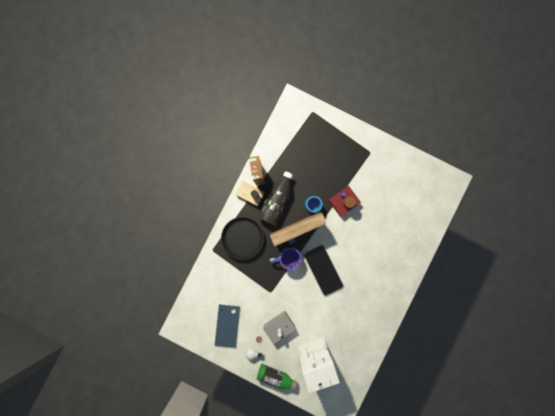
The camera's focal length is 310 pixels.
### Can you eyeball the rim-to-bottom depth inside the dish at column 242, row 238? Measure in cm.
2.3

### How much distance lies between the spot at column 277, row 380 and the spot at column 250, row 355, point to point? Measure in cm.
11.7

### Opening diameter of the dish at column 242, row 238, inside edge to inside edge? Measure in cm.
13.7

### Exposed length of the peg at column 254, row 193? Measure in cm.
3.9

